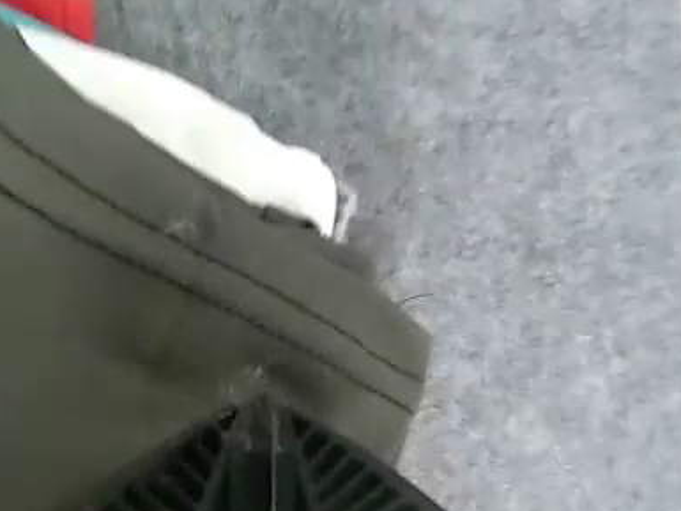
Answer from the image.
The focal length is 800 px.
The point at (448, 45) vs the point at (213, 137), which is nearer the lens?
The point at (213, 137).
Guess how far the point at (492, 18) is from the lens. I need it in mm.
242 mm.
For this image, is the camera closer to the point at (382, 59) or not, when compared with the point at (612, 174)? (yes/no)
Yes.
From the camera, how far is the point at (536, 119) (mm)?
250 mm.
